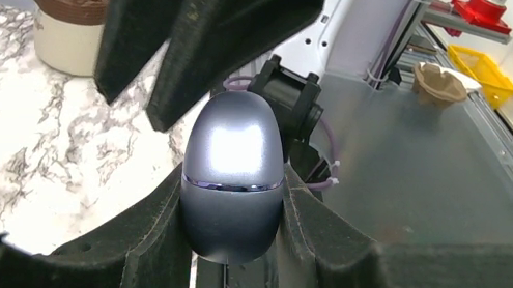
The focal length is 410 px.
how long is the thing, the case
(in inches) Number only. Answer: 2.0
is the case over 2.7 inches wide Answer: no
